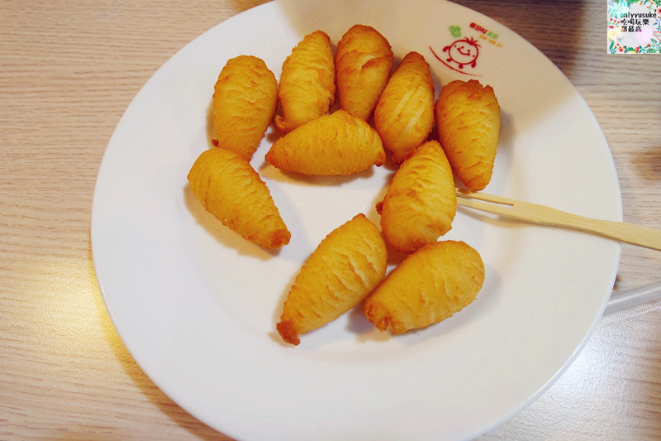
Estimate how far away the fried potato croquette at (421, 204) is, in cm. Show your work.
Edge pixels: (420, 145), (420, 248)
Physical size: about 5.0 cm
Size in pixels = 248 - 145 = 103 px
Focal length: about 440 px
Distance from the camera = focal length * physical size / size in pixels = 440 * 5.0 / 103 = 21.4 cm
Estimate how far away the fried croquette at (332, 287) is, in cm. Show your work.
Edge pixels: (278, 334), (380, 232)
Physical size: about 6.6 cm
Size in pixels = sqrt((380 - 278)^2 + (334 - 232)^2) = 144 px
Distance from the camera = focal length * physical size / size in pixels = 440 * 6.6 / 144 = 20.2 cm
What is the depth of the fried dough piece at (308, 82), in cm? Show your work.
Edge pixels: (313, 31), (302, 124)
Physical size: about 5.2 cm
Size in pixels = sqrt((313 - 302)^2 + (124 - 31)^2) = 94 px
Distance from the camera = focal length * physical size / size in pixels = 440 * 5.2 / 94 = 24.3 cm
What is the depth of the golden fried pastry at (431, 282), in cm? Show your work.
Edge pixels: (370, 322), (480, 256)
Physical size: about 5.8 cm
Size in pixels = sqrt((480 - 370)^2 + (322 - 256)^2) = 128 px
Distance from the camera = focal length * physical size / size in pixels = 440 * 5.8 / 128 = 19.9 cm
